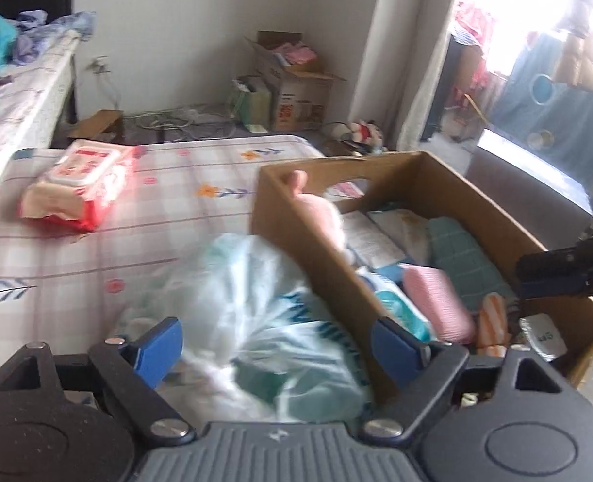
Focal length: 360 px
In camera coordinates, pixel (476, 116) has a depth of 95 in.
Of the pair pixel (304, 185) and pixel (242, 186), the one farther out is pixel (242, 186).
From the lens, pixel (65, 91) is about 48 in away.
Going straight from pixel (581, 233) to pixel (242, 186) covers 49 in.
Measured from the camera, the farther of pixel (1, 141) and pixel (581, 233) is pixel (581, 233).
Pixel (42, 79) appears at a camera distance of 30 in.
